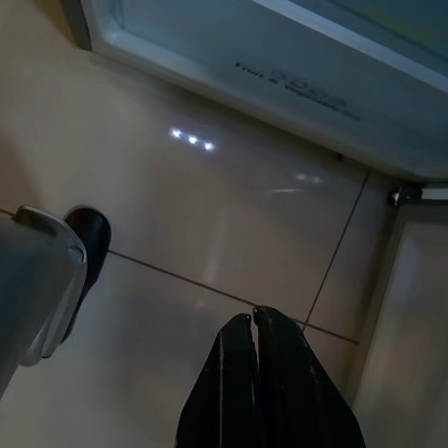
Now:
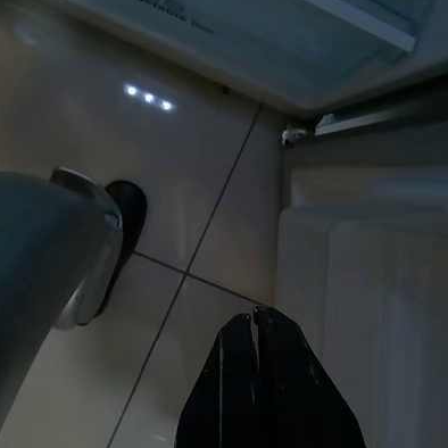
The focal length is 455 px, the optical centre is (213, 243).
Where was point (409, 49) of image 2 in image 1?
out of view
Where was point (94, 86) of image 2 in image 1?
[226, 159]
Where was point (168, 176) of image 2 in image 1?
[289, 235]
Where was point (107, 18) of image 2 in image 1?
[254, 105]
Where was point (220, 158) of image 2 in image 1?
[333, 217]
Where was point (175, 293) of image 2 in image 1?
hidden
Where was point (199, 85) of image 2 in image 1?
[316, 154]
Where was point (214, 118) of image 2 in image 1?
[328, 182]
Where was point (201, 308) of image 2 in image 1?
[318, 352]
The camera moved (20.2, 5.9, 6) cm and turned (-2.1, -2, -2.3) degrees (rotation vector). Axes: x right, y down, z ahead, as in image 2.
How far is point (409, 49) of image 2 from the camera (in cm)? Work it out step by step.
Match in image 1: out of view, so can't triangulate
Depth by eye: about 33.4 cm
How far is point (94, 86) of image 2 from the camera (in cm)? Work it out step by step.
Match in image 1: (226, 159)
Lens distortion: small
Corrected for the turn = (226, 159) rotated by (2.1, 2, 2.3) degrees = (246, 142)
Shift in x = 246 - 94 = 152 px
Pixels from centre = 246 - 213 = 33 px
Depth = (focal length * move right - pixels from centre * move ahead) / shift = (455 * 20.2 - 33 * 6) / 152 = (9191 - 198) / 152 = 8993 / 152 = 59.2 cm
